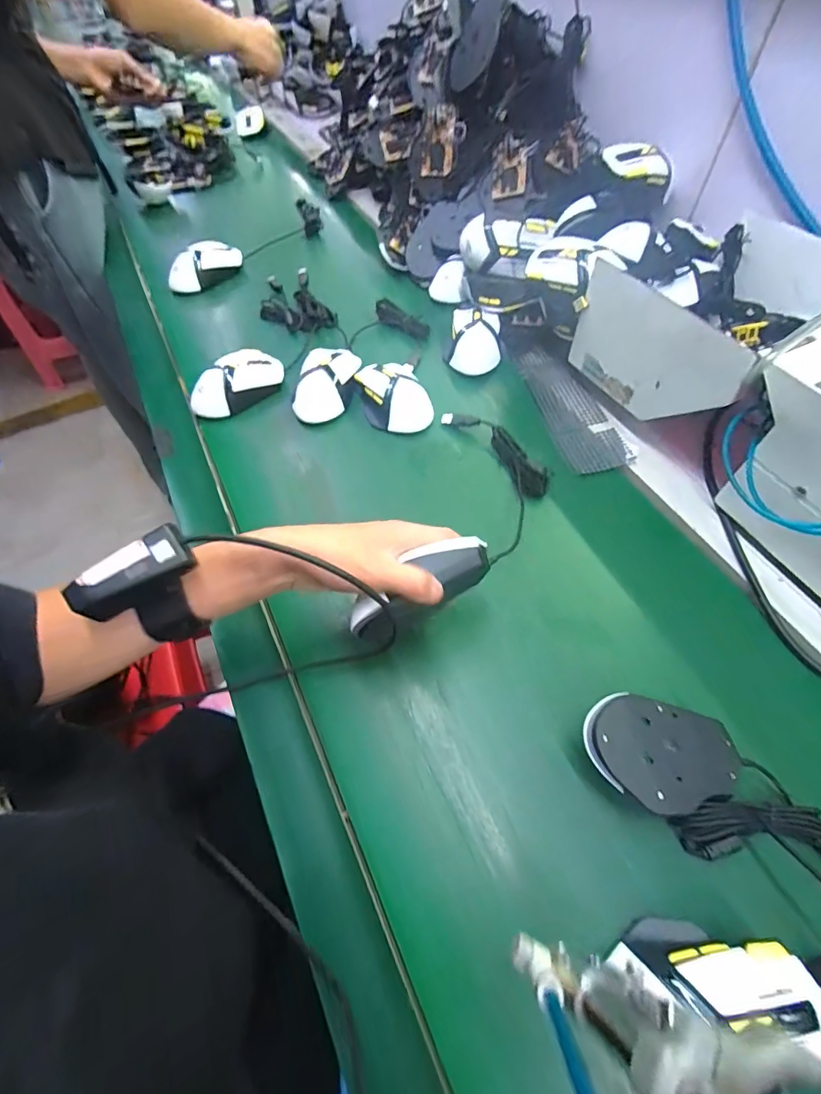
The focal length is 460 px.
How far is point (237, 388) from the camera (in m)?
0.569
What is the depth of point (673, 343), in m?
0.475
